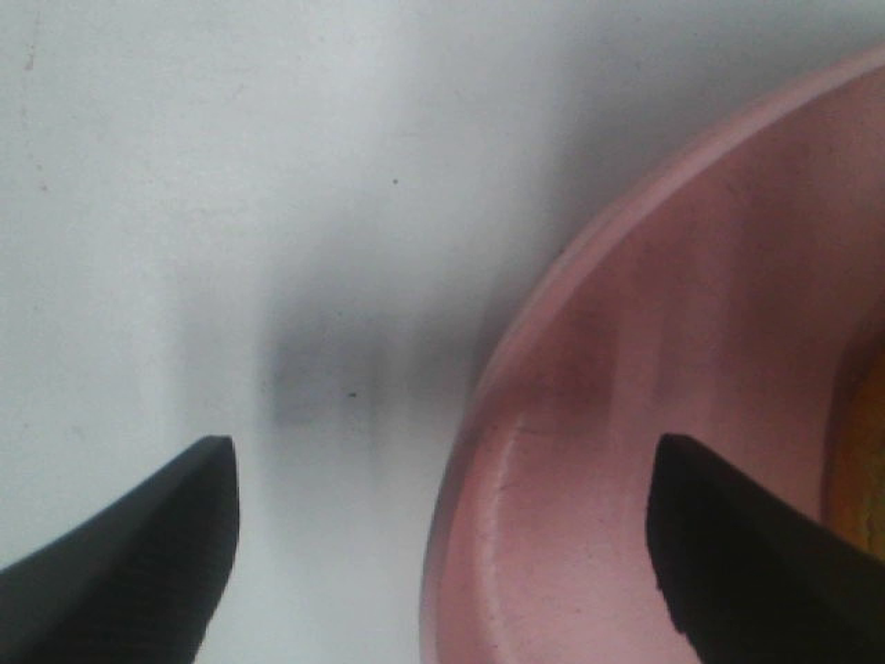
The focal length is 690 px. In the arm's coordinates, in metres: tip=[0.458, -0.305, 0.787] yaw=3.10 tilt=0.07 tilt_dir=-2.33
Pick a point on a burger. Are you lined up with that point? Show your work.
Burger: at (866, 455)
Going straight down, the gripper lands at: (435, 415)
Offset right in the picture ≈ 0.082 m
Offset up in the picture ≈ -0.002 m
Picture right, in the arm's axes = (cos(yaw), sin(yaw)) = (cos(3.10), sin(3.10)) = (-0.999, 0.042)
Picture up, in the arm's axes = (-sin(yaw), cos(yaw)) = (-0.042, -0.999)
Move = offset right × picture right + offset up × picture up = 0.082 × (-0.999, 0.042) + (-0.002) × (-0.042, -0.999) = (-0.082, 0.005) m
Target = tip + move = (0.458, -0.305) + (-0.082, 0.005) = (0.376, -0.300) m
Length of the move = √((-0.082)² + 0.005²) = 0.082 m
Lined up (within 0.02 m)? 0.082 ≥ 0.02, so no
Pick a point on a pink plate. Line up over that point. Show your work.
Pink plate: at (581, 455)
Going straight down, the gripper lands at: (435, 415)
Offset right in the picture ≈ 0.029 m
Offset up in the picture ≈ -0.007 m
Picture right, in the arm's axes = (cos(yaw), sin(yaw)) = (cos(3.10), sin(3.10)) = (-0.999, 0.042)
Picture up, in the arm's axes = (-sin(yaw), cos(yaw)) = (-0.042, -0.999)
Move = offset right × picture right + offset up × picture up = 0.029 × (-0.999, 0.042) + (-0.007) × (-0.042, -0.999) = (-0.029, 0.008) m
Target = tip + move = (0.458, -0.305) + (-0.029, 0.008) = (0.429, -0.297) m
Length of the move = √((-0.029)² + 0.008²) = 0.030 m
Lined up before moving (within 0.02 m)? 0.030 ≥ 0.02, so no
